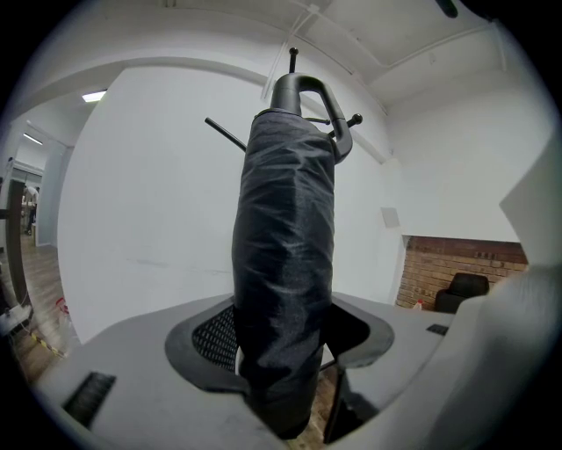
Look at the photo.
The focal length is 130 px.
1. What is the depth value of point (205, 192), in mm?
About 538mm
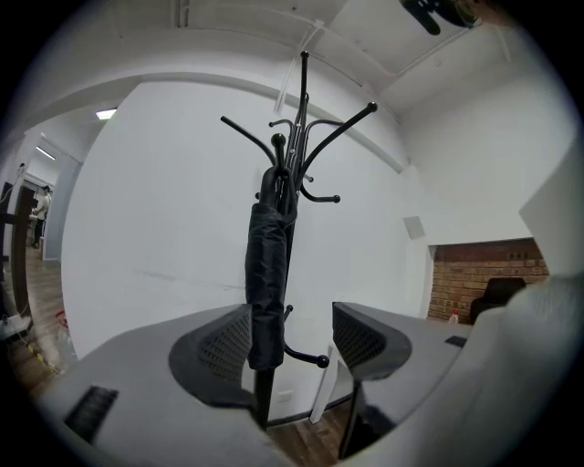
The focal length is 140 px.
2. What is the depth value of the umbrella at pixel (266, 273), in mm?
About 190mm
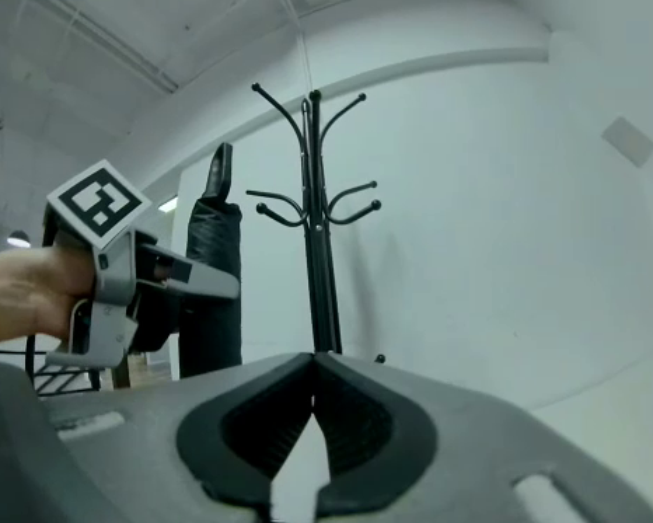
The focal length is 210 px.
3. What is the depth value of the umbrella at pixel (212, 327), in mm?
About 200mm
